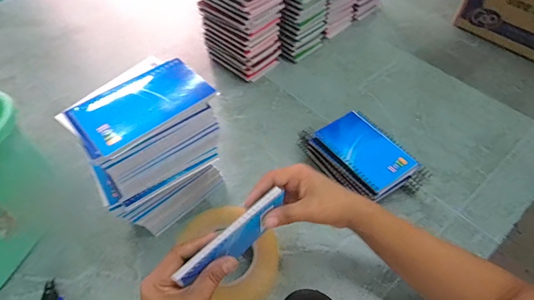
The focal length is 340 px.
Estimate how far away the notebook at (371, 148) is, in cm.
50.5
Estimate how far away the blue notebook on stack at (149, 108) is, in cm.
36.3
